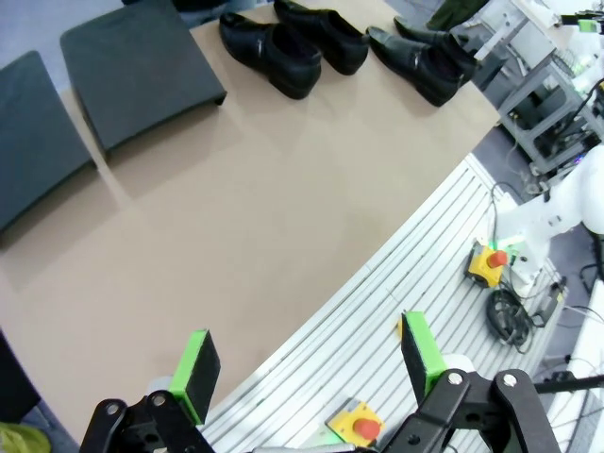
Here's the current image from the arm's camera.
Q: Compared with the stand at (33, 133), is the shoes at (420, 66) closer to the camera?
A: No
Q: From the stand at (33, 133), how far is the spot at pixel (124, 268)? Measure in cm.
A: 24.9 centimetres
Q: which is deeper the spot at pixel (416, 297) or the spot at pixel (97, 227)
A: The spot at pixel (416, 297)
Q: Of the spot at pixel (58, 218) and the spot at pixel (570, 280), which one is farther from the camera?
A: The spot at pixel (570, 280)
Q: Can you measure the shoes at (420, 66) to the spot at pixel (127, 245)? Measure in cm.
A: 69.8 centimetres
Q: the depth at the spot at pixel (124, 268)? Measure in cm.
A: 44.3 centimetres
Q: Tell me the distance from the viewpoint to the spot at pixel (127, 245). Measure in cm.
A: 45.4 centimetres
